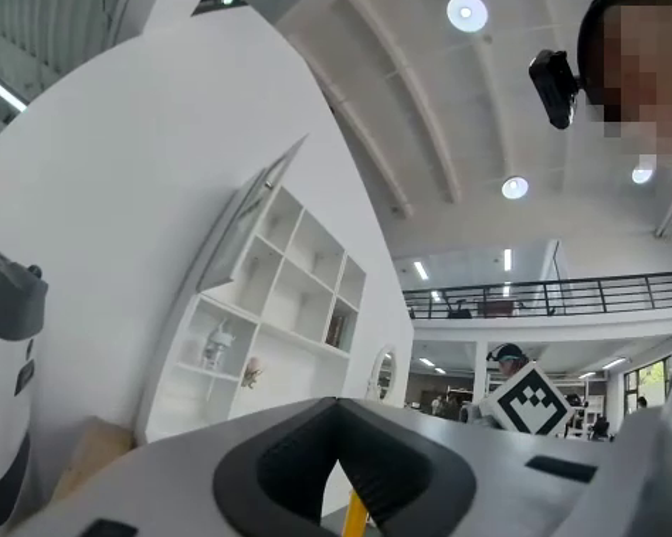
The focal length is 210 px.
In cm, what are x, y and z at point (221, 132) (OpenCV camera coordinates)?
(-63.7, -78.5, 104.4)

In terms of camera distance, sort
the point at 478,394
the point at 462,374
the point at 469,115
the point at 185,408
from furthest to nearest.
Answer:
1. the point at 462,374
2. the point at 469,115
3. the point at 478,394
4. the point at 185,408

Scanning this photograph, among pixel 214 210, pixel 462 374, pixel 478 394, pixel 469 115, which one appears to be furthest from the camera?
pixel 462 374

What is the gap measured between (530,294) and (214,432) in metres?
5.802

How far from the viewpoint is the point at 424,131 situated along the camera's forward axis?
14.409 feet

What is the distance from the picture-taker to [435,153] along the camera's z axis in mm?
4764

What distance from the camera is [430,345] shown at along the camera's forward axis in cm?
463.5

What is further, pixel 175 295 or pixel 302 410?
pixel 175 295

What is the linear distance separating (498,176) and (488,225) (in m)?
1.316

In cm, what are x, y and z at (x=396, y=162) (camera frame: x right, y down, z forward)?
(153.6, -277.2, 521.9)

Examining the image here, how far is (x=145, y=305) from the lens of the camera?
0.676 meters

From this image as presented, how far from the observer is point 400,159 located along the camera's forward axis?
514.2cm

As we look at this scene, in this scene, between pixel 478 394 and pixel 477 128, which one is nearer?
pixel 478 394

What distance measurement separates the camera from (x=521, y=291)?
4.128 m

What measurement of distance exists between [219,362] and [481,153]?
242.07 inches

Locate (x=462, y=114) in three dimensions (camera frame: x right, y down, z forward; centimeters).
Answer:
(267.7, -339.0, 374.9)

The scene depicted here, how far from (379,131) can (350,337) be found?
510.2 centimetres

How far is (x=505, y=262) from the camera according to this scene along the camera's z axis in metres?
5.227

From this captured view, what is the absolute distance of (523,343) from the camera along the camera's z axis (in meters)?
3.275

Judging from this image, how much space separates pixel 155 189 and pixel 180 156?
0.219m

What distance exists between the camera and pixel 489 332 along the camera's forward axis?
3.650m

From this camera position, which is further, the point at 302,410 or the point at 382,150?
the point at 382,150

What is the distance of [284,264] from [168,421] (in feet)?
2.797
